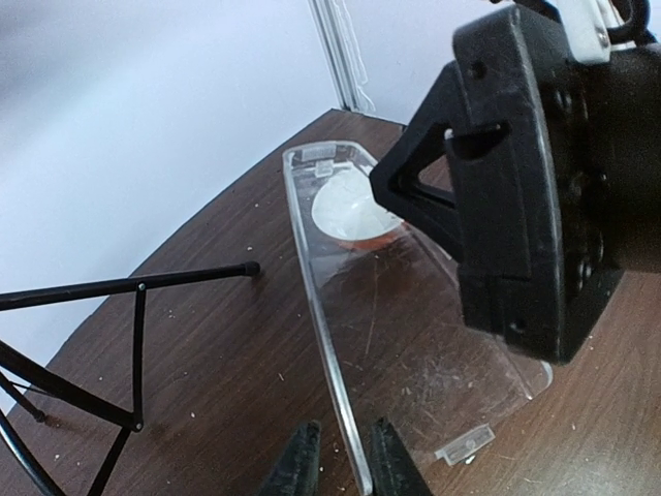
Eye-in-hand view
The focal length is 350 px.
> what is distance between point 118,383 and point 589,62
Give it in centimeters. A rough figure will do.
approx. 50 centimeters
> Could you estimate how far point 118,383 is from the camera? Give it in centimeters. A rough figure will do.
approx. 36 centimeters
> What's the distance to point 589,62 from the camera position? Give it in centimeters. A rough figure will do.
approx. 5 centimeters
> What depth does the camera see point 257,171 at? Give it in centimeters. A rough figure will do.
approx. 57 centimeters
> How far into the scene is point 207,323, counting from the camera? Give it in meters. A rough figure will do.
approx. 0.39 meters
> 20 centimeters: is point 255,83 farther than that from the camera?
yes
